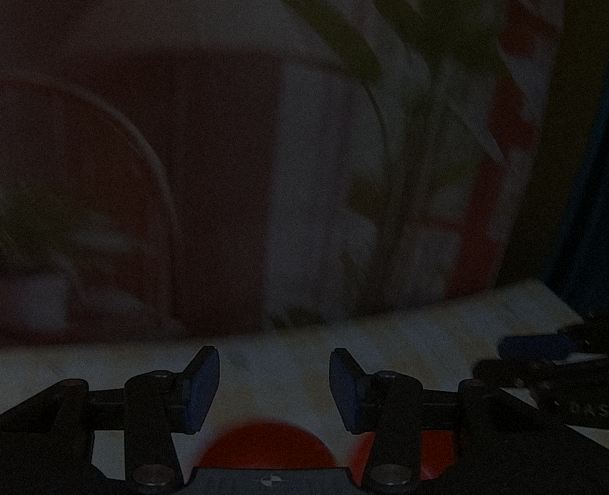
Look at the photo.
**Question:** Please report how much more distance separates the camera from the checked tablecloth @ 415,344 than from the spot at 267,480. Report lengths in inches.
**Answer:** roughly 17.5 inches

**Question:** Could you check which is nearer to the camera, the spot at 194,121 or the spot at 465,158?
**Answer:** the spot at 194,121

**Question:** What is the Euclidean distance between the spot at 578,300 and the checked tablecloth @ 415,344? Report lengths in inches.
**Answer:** roughly 16.1 inches

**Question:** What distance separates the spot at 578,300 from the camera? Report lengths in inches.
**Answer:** roughly 25.2 inches

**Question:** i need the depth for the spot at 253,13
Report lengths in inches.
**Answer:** roughly 14.0 inches

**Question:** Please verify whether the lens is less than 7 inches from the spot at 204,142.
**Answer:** no

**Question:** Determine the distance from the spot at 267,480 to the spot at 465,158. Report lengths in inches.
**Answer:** roughly 21.1 inches

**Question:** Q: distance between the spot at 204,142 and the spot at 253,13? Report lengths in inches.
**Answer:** roughly 5.9 inches

